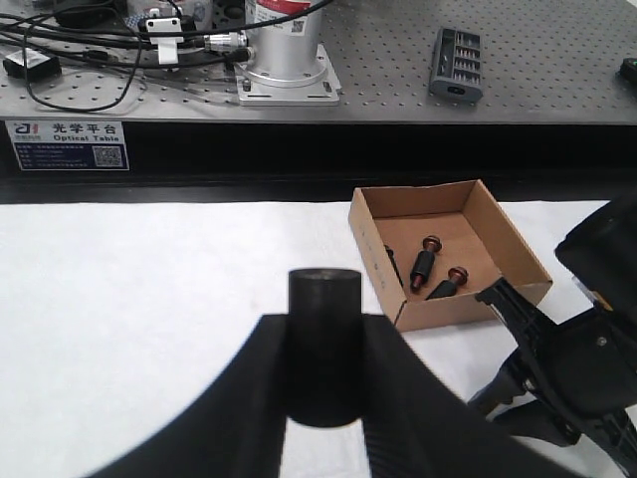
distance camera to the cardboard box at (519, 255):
19 inches
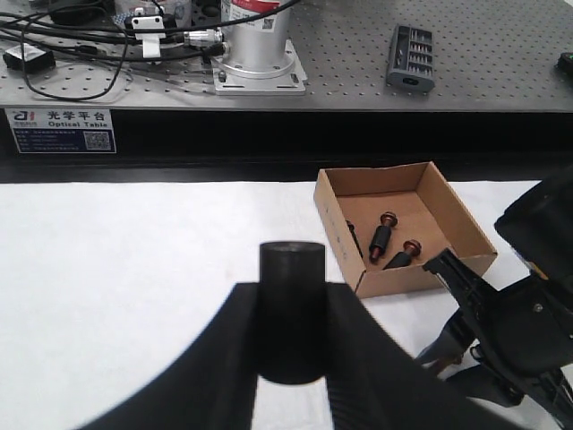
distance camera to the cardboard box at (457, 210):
20 inches
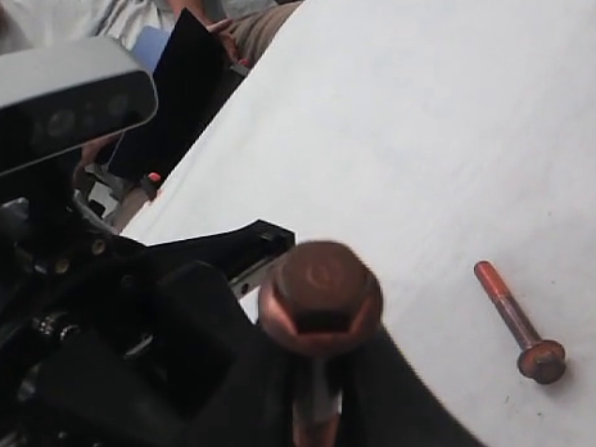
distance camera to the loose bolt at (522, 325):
11 inches
